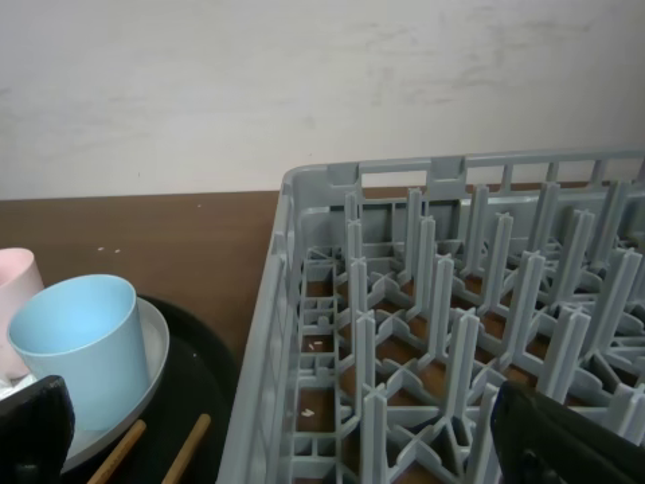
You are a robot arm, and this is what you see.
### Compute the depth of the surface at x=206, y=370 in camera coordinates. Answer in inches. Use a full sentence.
The range from the camera to the surface at x=206, y=370 is 12.9 inches.

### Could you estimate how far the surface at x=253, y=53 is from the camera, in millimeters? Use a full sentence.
In camera coordinates, the surface at x=253, y=53 has a depth of 546 millimeters.

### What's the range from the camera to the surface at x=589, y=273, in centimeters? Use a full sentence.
The camera sees the surface at x=589, y=273 at a depth of 38.6 centimeters.

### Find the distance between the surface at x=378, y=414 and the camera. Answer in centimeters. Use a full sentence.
The surface at x=378, y=414 has a depth from the camera of 19.4 centimeters.

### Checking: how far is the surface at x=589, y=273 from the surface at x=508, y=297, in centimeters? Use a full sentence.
The vector from the surface at x=589, y=273 to the surface at x=508, y=297 has a length of 7.3 centimeters.

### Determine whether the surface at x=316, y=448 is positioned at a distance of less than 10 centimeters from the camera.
Nope

